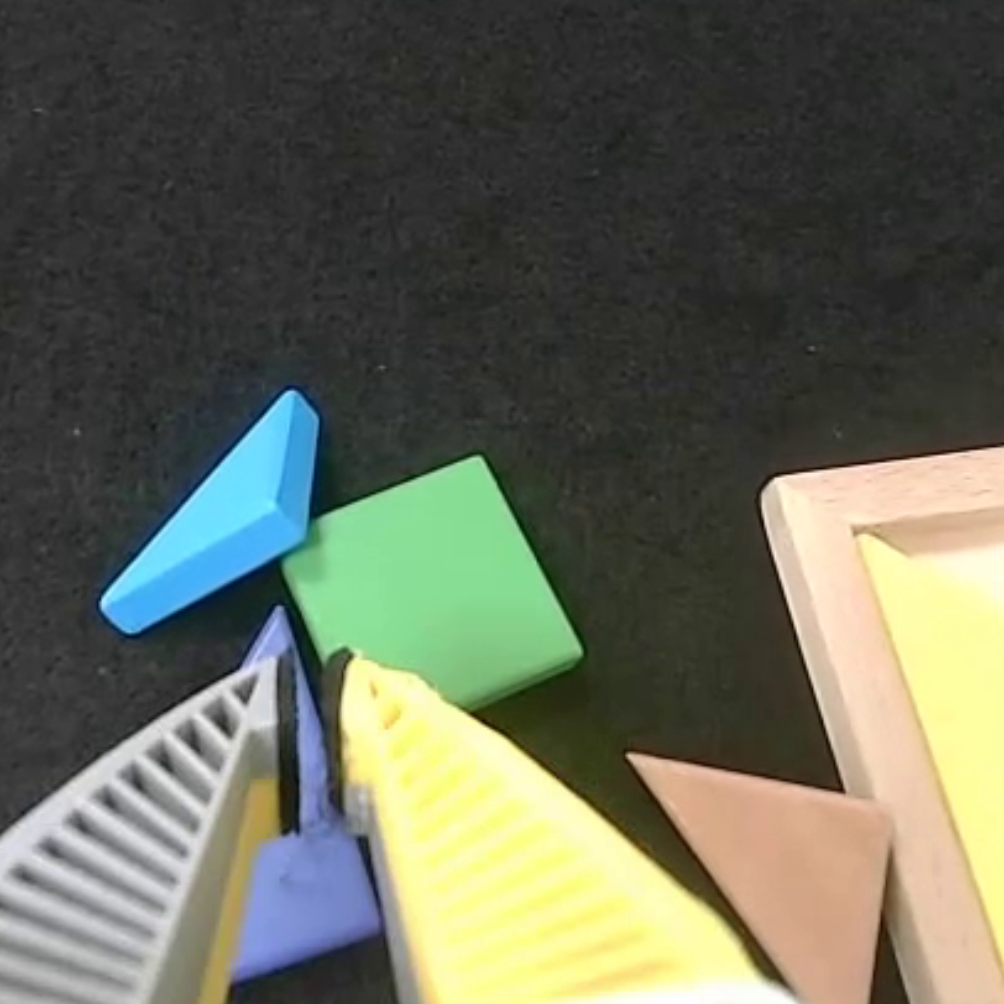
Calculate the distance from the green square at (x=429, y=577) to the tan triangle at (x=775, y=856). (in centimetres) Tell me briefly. That's roughly 6.1 centimeters.
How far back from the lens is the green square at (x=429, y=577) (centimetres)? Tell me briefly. 16.8 centimeters.
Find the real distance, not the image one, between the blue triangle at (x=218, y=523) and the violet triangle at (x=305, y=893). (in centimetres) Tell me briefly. Around 5.3 centimeters, point to point.
